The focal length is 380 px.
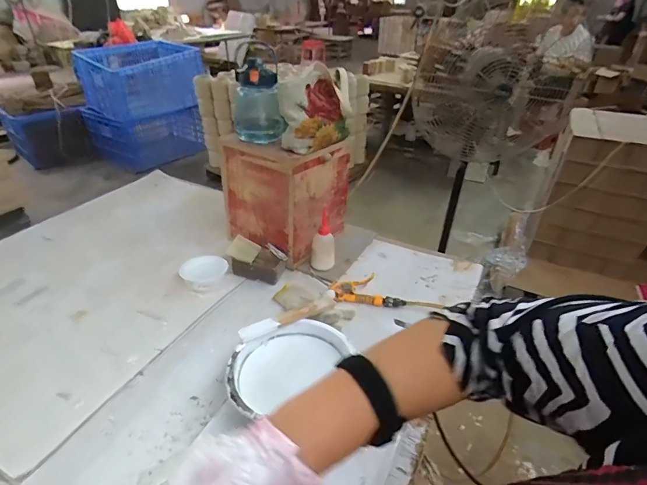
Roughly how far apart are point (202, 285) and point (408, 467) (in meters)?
0.582

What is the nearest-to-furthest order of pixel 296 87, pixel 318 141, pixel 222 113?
1. pixel 296 87
2. pixel 318 141
3. pixel 222 113

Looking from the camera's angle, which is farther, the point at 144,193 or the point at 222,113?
the point at 222,113

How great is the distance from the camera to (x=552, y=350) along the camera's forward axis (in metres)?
0.263

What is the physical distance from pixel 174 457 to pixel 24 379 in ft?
1.117

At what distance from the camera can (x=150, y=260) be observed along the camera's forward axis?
1.021 meters

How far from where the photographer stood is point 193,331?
2.690ft

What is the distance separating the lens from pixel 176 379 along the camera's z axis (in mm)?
732

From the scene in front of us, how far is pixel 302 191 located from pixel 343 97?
24.6 centimetres

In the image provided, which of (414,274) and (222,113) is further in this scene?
(222,113)

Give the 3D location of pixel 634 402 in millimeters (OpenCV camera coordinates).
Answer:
(175, 90, 216)

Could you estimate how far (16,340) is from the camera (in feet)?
2.629

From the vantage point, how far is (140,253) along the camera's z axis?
104.1 centimetres

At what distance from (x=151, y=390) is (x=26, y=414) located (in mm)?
199

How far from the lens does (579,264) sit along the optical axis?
6.363 ft

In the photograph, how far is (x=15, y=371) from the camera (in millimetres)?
732

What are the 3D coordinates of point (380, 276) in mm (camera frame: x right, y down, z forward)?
(152, 91, 1029)

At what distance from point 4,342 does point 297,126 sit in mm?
767

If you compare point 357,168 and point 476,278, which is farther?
point 357,168

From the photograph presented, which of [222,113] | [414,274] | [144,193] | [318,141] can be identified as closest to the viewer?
[318,141]

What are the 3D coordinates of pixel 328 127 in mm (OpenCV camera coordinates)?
(12, -276, 920)

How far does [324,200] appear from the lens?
1.057m

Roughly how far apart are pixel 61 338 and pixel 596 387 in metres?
0.921
